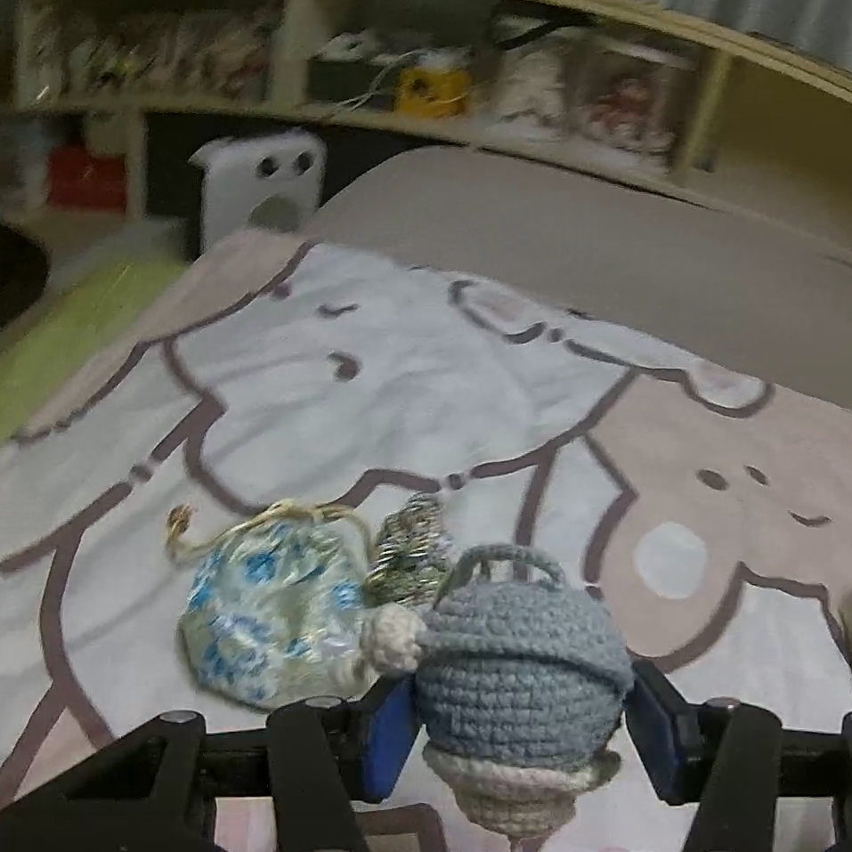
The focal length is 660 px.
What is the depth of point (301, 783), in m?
0.078
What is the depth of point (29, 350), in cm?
55.4
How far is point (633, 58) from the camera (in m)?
0.868
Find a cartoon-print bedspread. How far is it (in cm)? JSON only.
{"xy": [722, 507], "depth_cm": 43.7}
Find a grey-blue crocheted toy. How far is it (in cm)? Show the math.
Position in the image: (519, 671)
Edge pixels: (428, 744), (612, 623)
Size in the image = √((612 - 428)² + (744 - 623)²) = 220 px
Actual size ≈ 4.4 cm
Depth = focal length · actual size / size in the image = 660 · 4.4 / 220 = 13.2 cm
